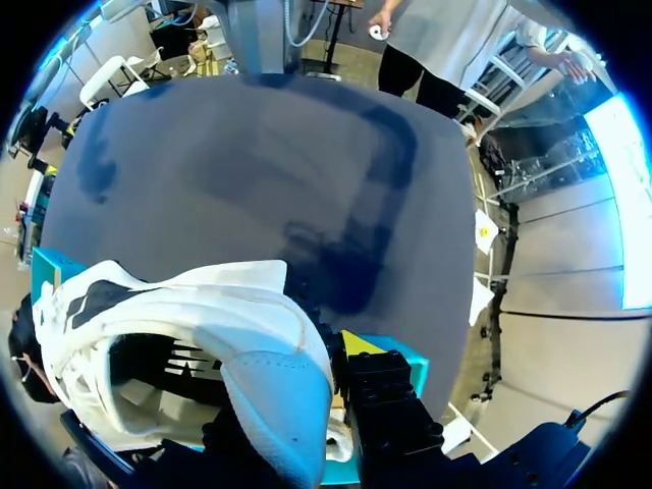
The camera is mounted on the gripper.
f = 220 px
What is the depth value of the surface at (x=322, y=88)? ~46.9 cm
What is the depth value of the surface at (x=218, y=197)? ~40.1 cm
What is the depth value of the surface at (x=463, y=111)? ~129.4 cm
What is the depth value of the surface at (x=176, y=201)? ~38.7 cm
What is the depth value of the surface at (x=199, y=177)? ~40.0 cm
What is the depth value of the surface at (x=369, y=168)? ~44.9 cm
